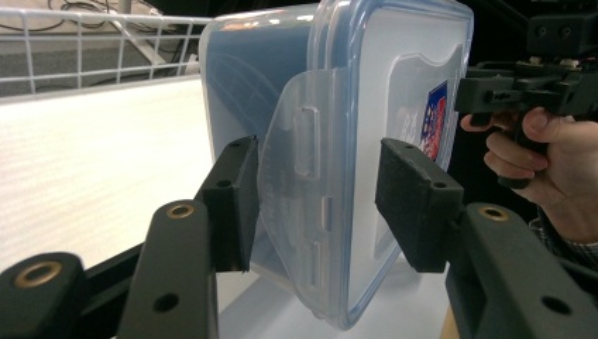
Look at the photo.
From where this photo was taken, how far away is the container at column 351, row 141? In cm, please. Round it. I'd say 10 centimeters.
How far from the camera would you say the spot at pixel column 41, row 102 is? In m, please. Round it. Its depth is about 0.18 meters.
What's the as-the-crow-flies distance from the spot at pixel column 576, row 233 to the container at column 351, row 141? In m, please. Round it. That's roughly 0.31 meters.
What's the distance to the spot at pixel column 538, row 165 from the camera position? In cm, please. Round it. 26 centimeters, roughly.
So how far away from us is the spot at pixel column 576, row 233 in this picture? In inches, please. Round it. The spot at pixel column 576, row 233 sits about 11 inches away.
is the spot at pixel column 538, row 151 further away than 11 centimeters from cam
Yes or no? Yes
